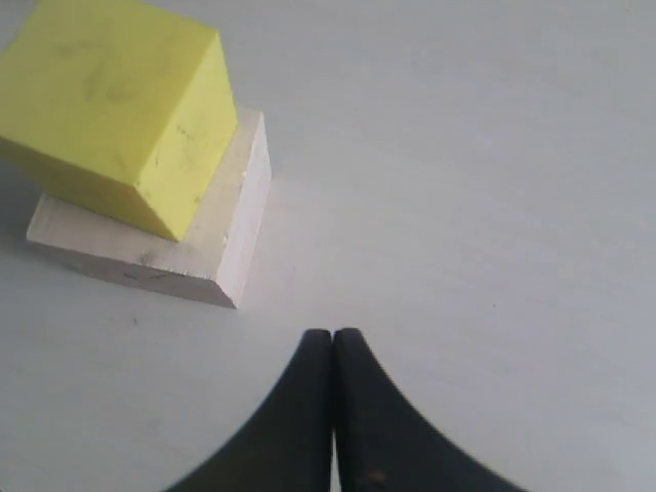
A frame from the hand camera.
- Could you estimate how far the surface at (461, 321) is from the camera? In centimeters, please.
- 28.6 cm.
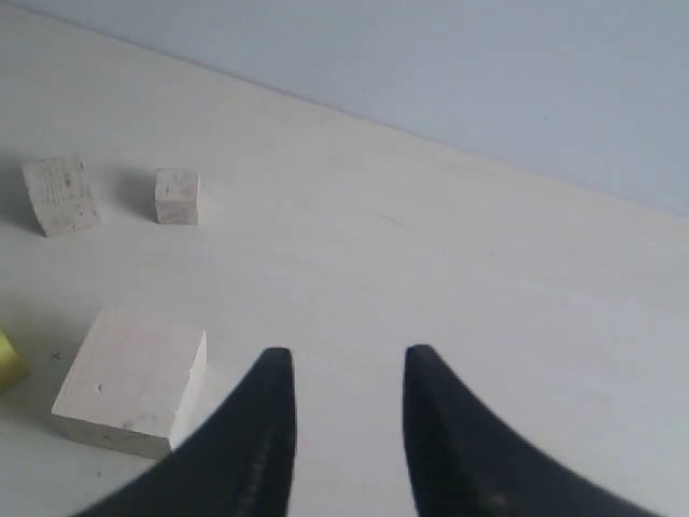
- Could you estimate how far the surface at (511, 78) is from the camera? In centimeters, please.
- 58.4 cm.
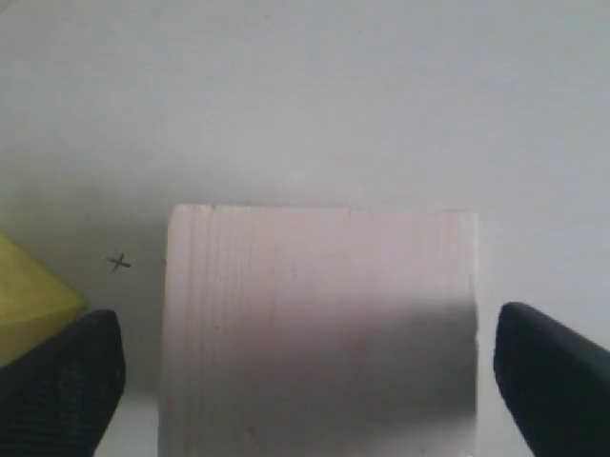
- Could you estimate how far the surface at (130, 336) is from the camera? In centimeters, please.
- 20.1 cm.
